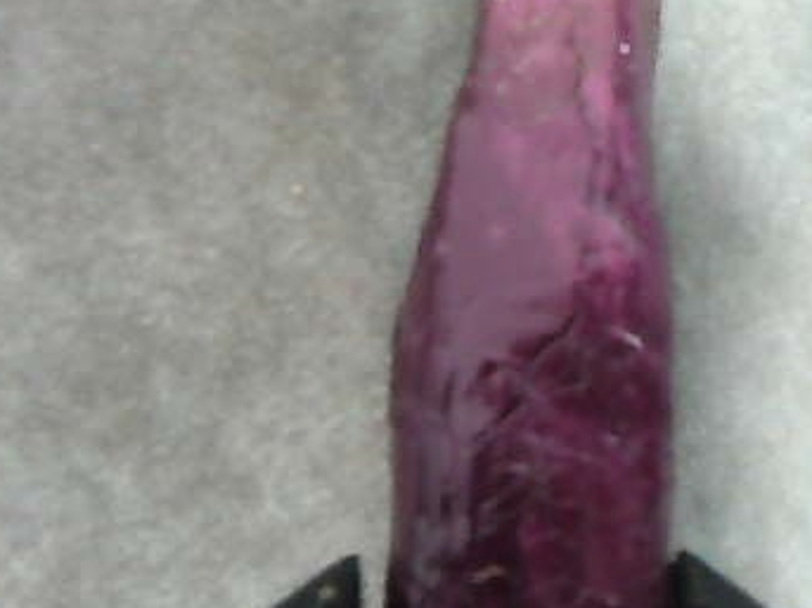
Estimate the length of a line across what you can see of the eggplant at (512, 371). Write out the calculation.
True span ≈ 2.9 cm
Edge pixels: (391, 371), (668, 371)
Apparent span = 668 - 391 = 277 px
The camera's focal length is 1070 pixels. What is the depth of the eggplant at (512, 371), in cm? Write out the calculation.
Depth = focal length * true span / apparent span = 1070 * 2.9 / 277 = 11.2 cm
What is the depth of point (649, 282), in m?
0.111
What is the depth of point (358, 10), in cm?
15.1
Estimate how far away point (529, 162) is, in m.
0.112
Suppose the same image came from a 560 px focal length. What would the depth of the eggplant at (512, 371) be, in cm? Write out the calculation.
Depth = focal length * true span / apparent span = 560 * 2.9 / 277 = 5.9 cm
